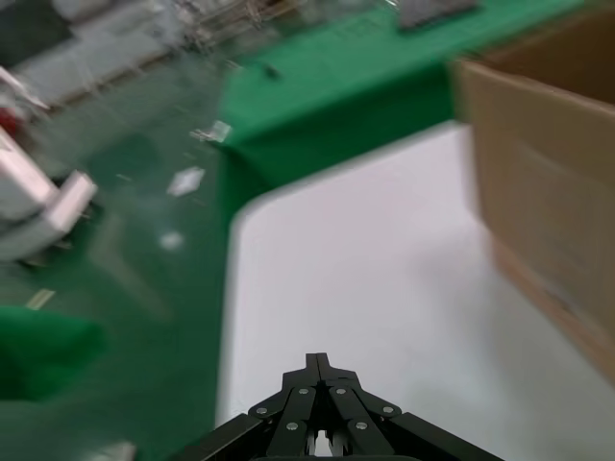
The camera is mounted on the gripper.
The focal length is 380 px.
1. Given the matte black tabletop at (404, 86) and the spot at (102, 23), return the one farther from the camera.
Not visible.
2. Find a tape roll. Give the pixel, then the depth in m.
Not in view.
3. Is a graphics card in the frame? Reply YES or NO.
NO.
4. Point to any box, then give the depth in m.
(548, 163), 0.194m
